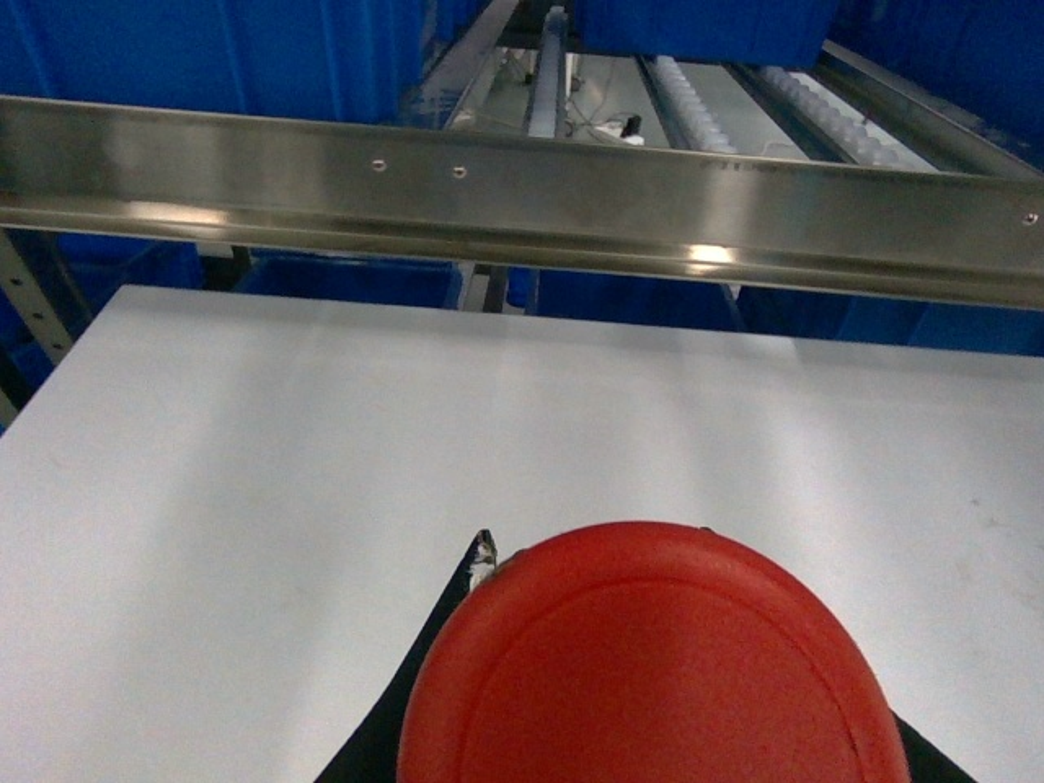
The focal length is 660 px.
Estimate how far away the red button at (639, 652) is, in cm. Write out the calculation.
Actual size ≈ 4.7 cm
Edge pixels: (428, 652), (860, 652)
Size in pixels = 860 - 428 = 432 px
Distance = focal length · actual size / size in pixels = 660 · 4.7 / 432 = 7.2 cm
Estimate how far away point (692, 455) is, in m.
0.499
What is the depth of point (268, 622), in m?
0.388
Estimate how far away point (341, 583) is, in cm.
40.8
